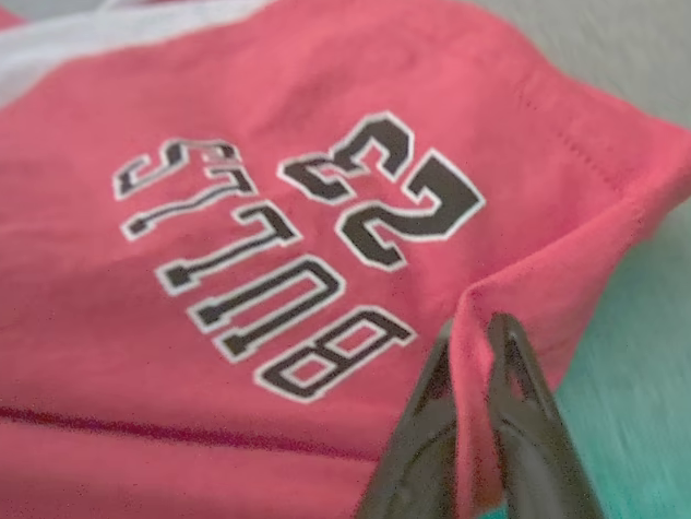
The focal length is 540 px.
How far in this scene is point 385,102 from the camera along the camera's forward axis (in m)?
0.135

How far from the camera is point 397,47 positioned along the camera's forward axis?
0.466 feet

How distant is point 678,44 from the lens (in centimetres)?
15.2

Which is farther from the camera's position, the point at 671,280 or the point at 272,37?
the point at 272,37

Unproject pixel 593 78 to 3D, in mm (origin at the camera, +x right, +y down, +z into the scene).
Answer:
(73, -55, 151)

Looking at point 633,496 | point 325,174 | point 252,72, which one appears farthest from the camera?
point 252,72

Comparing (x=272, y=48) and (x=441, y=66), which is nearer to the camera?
(x=441, y=66)

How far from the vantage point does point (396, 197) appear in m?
0.122

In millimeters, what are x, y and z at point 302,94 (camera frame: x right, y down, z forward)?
(-10, -41, 143)

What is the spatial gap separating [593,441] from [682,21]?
14.6 cm

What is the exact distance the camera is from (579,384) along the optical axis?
0.101 meters

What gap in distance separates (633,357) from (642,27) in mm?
119

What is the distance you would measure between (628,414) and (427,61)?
0.317 ft

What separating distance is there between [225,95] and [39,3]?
0.167m

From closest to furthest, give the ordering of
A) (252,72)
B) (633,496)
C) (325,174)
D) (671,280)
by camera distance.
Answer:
(633,496) → (671,280) → (325,174) → (252,72)

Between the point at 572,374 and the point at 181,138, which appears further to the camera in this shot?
the point at 181,138

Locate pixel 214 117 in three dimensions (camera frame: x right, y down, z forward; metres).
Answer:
(-0.032, -0.036, 0.149)

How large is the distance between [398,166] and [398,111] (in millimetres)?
16

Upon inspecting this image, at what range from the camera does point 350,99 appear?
139 mm

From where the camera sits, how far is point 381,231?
0.121 metres

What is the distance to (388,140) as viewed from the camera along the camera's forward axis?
129 millimetres

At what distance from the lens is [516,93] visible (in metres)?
0.126

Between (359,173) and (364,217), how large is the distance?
0.039 ft
